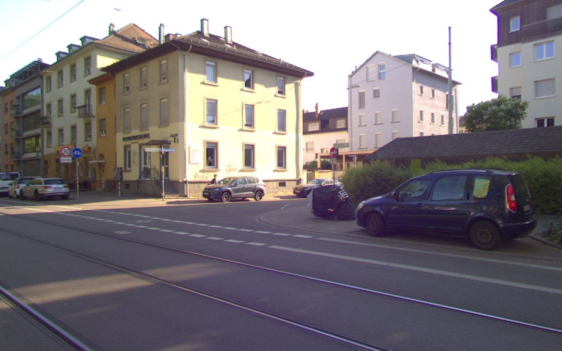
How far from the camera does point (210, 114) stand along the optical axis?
27778mm

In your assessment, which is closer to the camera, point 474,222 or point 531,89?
point 474,222

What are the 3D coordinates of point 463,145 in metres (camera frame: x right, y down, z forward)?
(7.01, -1.11, 14.83)

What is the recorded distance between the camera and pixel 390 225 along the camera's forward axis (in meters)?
9.42

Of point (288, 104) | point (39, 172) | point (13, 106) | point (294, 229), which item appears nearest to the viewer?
point (294, 229)

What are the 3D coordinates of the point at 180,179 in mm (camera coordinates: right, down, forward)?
(-6629, 269, 26160)

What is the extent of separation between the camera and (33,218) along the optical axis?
1515 centimetres

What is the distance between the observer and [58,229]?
38.1 feet

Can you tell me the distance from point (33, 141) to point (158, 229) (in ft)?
153

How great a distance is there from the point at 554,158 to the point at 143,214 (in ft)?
49.1

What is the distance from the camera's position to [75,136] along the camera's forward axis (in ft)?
131

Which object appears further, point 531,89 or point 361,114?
point 361,114

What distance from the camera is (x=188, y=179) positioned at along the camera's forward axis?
26489 millimetres

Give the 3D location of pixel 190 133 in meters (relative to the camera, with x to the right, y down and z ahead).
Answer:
(-6.12, -2.76, 26.60)

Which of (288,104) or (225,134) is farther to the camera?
(288,104)

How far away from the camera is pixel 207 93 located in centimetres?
2752

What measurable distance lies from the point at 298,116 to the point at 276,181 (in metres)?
5.95

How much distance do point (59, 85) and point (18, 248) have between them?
41529 millimetres

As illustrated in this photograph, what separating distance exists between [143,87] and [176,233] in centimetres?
2169

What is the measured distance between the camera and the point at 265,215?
1633 centimetres

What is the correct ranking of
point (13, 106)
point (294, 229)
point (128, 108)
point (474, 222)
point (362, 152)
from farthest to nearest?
point (13, 106), point (362, 152), point (128, 108), point (294, 229), point (474, 222)

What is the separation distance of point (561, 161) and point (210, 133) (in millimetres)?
21138

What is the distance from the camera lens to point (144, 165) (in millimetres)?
29954
